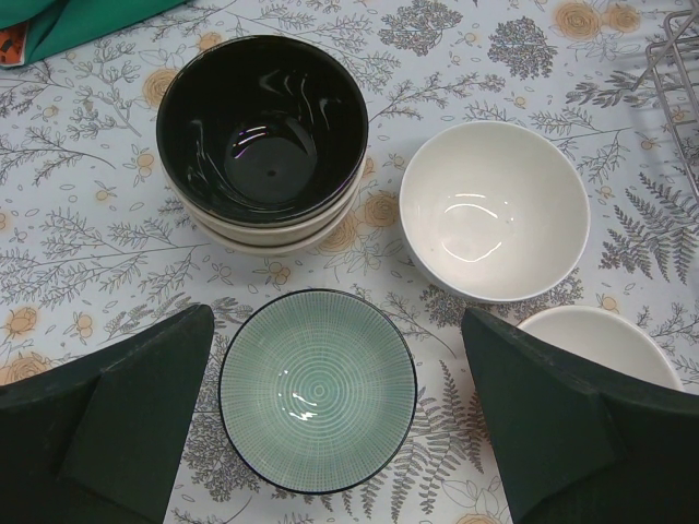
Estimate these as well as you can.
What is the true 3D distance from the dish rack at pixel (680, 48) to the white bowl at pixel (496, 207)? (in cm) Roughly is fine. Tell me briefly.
Just about 24 cm.
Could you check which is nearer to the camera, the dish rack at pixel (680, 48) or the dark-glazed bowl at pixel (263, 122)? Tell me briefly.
The dark-glazed bowl.
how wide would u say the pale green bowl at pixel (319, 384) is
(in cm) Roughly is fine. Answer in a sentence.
I'd put it at 11 cm.
